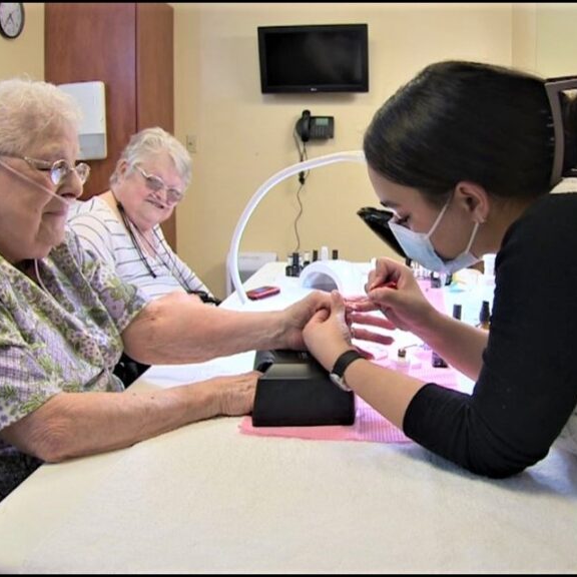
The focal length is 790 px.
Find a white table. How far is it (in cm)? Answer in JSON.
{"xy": [316, 505], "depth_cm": 100.7}
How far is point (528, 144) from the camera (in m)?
1.141
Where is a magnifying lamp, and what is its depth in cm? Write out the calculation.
Pixel: (259, 197)
Endpoints: (227, 266), (351, 150)
Size in the image = √((351 − 227)² + (266 − 150)²) = 170 px
Actual size ≈ 40.8 cm
Depth = focal length × actual size / size in the image = 790 × 40.8 / 170 = 189.6 cm
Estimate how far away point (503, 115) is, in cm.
112.6
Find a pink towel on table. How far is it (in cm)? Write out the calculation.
Pixel: (368, 413)
Endpoints: (244, 434), (462, 374)
Size in the image = √((462 − 244)² + (434 − 374)²) = 226 px
Actual size ≈ 35.8 cm
Depth = focal length × actual size / size in the image = 790 × 35.8 / 226 = 125.1 cm
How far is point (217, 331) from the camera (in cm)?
167.6
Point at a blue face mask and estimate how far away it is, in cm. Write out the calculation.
Pixel: (427, 249)
Endpoints: (388, 227), (479, 260)
Size in the image = √((479 − 388)² + (260 − 227)²) = 97 px
Actual size ≈ 16.3 cm
Depth = focal length × actual size / size in the image = 790 × 16.3 / 97 = 132.8 cm
